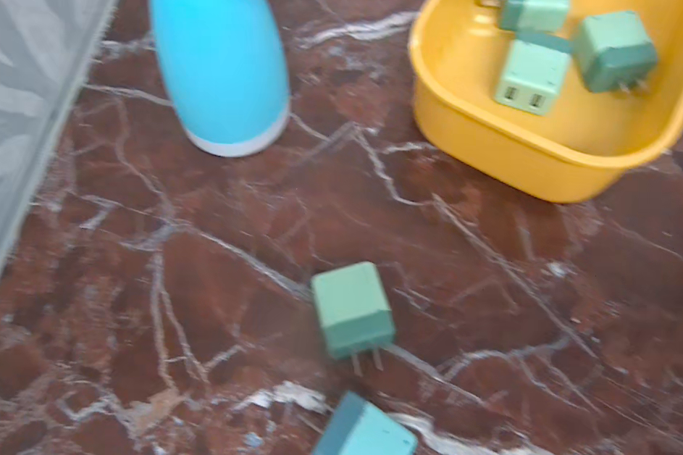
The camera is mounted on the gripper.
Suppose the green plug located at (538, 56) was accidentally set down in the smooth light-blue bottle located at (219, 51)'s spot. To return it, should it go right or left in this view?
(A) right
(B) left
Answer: (A) right
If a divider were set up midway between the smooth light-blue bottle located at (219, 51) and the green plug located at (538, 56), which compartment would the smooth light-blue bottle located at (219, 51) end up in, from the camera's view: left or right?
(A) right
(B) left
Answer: (B) left
